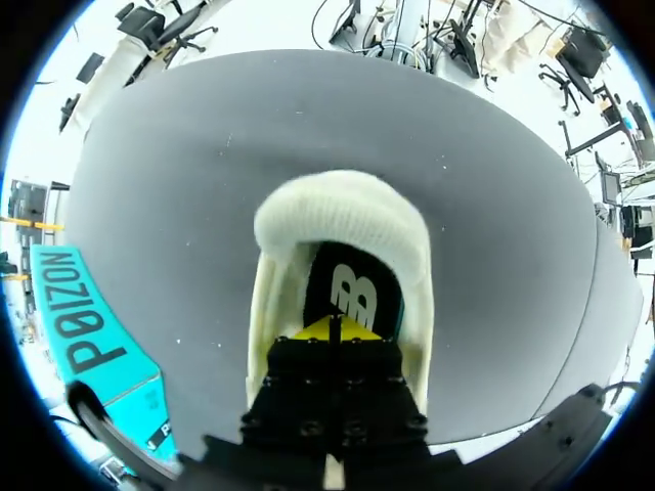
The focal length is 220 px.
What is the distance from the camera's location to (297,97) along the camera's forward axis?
17.0cm

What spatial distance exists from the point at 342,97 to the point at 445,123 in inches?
3.86

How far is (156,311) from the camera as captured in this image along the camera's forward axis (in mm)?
175

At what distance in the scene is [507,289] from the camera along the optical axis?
0.15 metres

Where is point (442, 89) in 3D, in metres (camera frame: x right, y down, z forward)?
(0.113, -0.154, 0.158)

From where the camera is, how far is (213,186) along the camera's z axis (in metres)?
0.17

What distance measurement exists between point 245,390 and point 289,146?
234 mm

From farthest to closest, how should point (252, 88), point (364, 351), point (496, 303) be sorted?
1. point (252, 88)
2. point (496, 303)
3. point (364, 351)

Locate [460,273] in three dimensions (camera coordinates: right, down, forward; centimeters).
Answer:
(10.3, 2.7, 15.1)

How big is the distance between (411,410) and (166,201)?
0.851 ft

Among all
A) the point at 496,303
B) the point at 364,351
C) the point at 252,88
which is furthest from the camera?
the point at 252,88

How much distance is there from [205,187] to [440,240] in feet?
0.69

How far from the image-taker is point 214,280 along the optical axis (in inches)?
6.64

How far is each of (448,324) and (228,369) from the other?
0.677 ft

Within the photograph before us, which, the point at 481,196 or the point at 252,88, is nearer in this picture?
the point at 481,196

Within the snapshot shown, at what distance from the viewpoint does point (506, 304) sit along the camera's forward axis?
5.72 inches

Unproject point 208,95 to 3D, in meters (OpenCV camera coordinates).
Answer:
(-0.148, -0.173, 0.182)

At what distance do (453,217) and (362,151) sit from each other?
0.297 ft

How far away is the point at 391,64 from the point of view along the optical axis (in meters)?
0.16

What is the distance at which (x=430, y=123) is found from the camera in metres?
0.16

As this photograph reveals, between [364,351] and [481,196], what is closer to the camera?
[364,351]

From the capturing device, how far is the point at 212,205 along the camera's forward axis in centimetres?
17.1

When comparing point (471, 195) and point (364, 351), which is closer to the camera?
point (364, 351)
